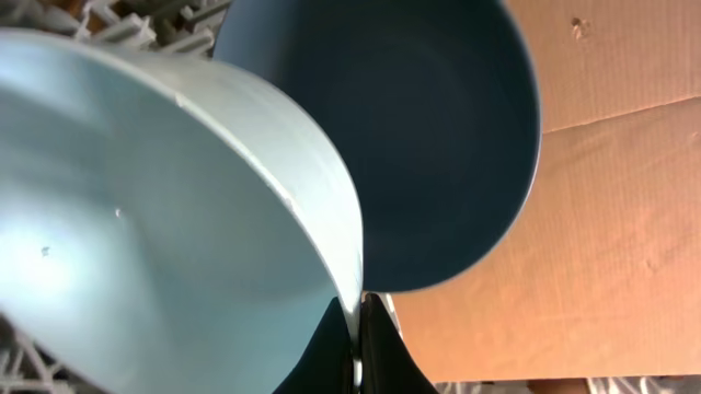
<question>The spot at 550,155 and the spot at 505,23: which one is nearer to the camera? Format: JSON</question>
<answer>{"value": "spot at 505,23"}</answer>
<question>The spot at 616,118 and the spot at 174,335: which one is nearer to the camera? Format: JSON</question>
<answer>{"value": "spot at 174,335"}</answer>
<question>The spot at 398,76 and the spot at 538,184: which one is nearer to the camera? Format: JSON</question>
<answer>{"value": "spot at 398,76"}</answer>
